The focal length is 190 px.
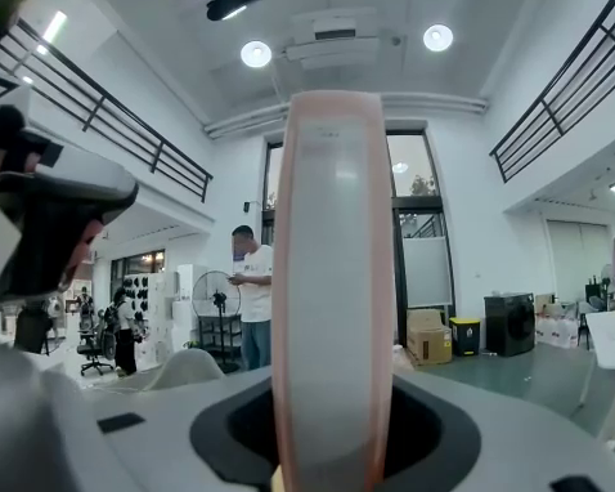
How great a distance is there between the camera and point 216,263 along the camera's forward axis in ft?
11.492

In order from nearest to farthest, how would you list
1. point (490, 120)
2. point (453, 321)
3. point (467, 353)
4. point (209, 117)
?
point (467, 353) → point (453, 321) → point (490, 120) → point (209, 117)

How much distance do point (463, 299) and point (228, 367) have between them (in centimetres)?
370.3

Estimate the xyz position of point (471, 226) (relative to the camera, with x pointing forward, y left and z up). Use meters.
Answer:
(2.499, -2.637, 0.410)

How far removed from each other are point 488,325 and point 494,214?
1.913 meters

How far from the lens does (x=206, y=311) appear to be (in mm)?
2972

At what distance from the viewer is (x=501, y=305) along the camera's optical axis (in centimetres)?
164.7

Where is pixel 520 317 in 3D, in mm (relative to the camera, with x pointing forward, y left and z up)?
(1447, -2656, -832)

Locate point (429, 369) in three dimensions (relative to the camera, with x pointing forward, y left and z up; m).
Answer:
(1.708, -1.395, -1.436)

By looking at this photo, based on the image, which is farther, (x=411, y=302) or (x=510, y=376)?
(x=411, y=302)

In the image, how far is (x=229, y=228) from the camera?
3.610 m

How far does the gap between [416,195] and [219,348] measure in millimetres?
4282

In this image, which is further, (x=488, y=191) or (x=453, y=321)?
(x=488, y=191)

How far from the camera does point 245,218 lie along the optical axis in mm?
3585

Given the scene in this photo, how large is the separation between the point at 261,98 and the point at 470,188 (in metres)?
4.807

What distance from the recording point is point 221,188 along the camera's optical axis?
3.882 m

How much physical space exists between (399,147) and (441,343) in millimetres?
3627

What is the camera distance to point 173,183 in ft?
10.035

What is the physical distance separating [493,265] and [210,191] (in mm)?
5436

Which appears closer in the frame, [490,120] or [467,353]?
[467,353]

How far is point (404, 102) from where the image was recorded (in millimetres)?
3035

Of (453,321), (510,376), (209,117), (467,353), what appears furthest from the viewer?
(209,117)

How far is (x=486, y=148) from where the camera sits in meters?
2.636
